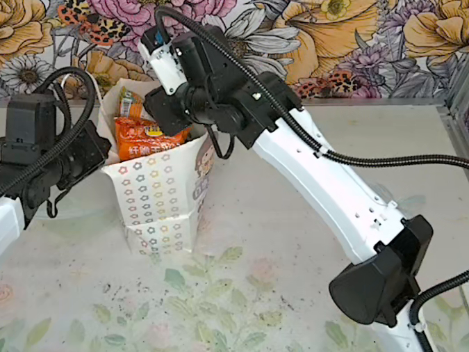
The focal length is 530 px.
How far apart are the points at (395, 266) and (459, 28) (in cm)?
78.7
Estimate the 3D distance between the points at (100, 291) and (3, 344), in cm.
17.9
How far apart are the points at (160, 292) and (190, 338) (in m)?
0.096
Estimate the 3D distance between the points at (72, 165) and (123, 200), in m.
0.146
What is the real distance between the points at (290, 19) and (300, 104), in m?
0.544
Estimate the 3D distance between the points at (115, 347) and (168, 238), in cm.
20.0
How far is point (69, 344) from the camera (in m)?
0.882
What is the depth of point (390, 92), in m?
1.269
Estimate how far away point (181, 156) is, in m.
0.812
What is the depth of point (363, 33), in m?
1.135
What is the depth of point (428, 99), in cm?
128.6
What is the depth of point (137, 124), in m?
0.856
